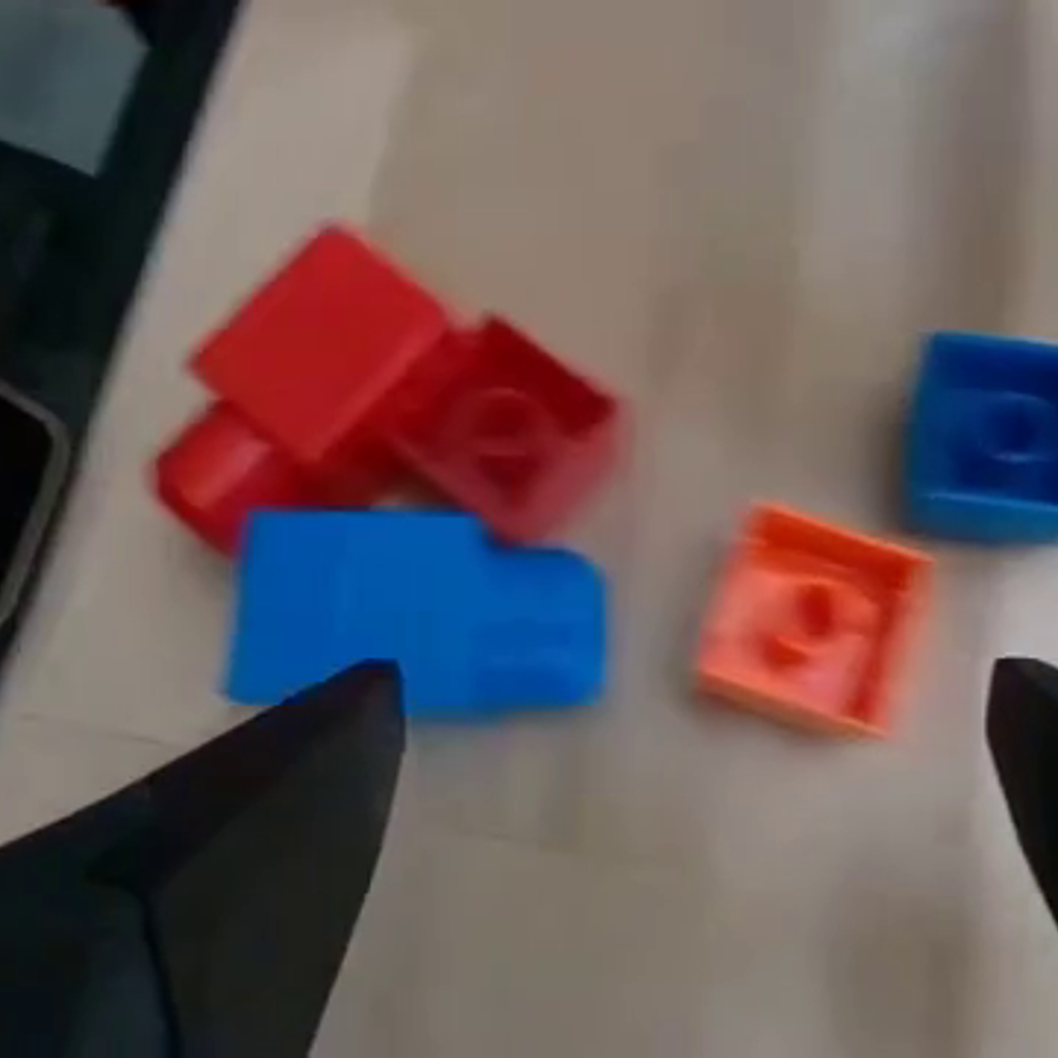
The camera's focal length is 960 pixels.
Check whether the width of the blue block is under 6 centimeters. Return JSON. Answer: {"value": true}
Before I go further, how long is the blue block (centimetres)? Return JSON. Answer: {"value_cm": 6}
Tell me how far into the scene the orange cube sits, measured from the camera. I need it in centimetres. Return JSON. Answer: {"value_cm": 16}
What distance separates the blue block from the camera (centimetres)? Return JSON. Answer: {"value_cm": 15}
